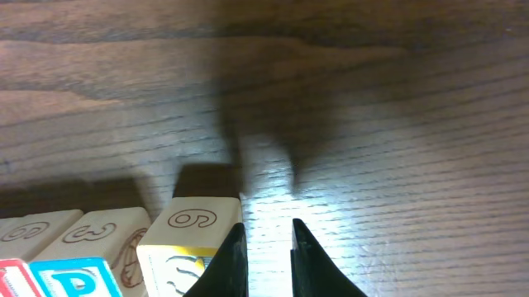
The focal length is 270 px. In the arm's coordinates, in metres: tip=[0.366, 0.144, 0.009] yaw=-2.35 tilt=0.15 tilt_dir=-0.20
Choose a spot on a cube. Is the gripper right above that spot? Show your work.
Cube: at (180, 242)
Going straight down, the gripper lands at: (265, 216)
Gap right in the picture: about -0.026 m
Gap up in the picture: about 0.005 m, ignoring height (the point only appears below the landing spot because of the viewpoint)
Picture right, in the arm's axes = (cos(yaw), sin(yaw)) = (cos(-2.35), sin(-2.35)) = (-0.703, -0.711)
Picture up, in the arm's axes = (-sin(yaw), cos(yaw)) = (0.711, -0.703)
Move = gap right * picture right + gap up * picture up = -0.026 * (-0.703, -0.711) + 0.005 * (0.711, -0.703) = (0.022, 0.015) m
New position = tip + move = (0.366, 0.144) + (0.022, 0.015) = (0.388, 0.159) m
Length of the move = sqrt(0.022^2 + 0.015^2) = 0.027 m
Lined up (within 0.02 m)? 0.027 >= 0.02, so no
